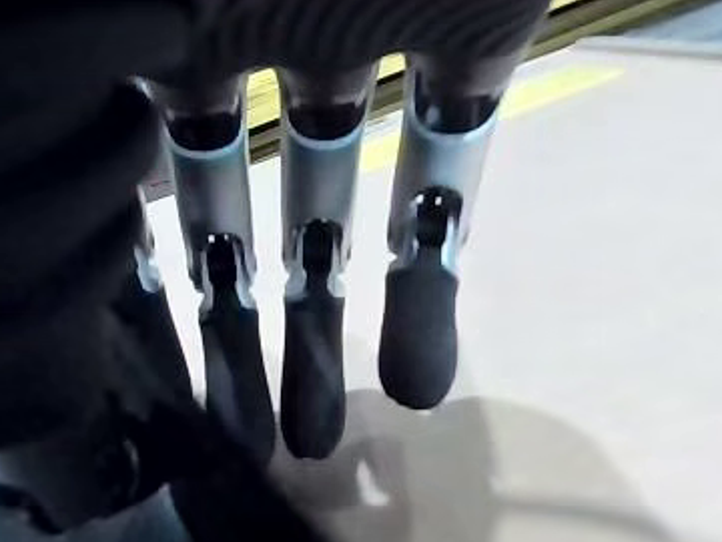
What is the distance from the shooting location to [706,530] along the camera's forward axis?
140 millimetres

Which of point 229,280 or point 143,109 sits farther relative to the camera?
point 229,280

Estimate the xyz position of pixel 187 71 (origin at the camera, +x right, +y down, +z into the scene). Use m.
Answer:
(-0.021, -0.024, 0.079)

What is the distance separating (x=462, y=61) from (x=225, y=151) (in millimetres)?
40

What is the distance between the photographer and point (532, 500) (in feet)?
0.496

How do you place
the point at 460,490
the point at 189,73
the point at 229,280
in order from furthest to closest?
the point at 460,490
the point at 229,280
the point at 189,73

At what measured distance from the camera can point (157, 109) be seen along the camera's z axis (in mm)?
69

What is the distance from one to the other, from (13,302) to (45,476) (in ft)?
0.086

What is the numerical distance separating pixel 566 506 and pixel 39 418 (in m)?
0.123

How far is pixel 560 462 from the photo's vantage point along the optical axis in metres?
0.162

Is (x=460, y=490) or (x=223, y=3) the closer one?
(x=223, y=3)

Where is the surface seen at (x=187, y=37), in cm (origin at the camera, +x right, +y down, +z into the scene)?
(-1.7, -2.3, 6.5)

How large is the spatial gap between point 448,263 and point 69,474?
83mm

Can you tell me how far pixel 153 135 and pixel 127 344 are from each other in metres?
0.049

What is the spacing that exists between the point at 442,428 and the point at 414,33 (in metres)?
0.116

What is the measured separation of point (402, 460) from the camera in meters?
0.168

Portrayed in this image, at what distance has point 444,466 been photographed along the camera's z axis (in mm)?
164

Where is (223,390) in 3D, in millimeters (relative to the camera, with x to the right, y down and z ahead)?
(-27, 24, 124)

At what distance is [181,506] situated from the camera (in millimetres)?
149

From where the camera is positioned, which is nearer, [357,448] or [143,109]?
[143,109]

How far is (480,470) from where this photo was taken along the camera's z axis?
16.1 centimetres

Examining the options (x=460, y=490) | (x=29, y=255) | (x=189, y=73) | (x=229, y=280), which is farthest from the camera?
(x=460, y=490)

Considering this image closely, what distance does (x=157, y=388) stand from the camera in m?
0.109
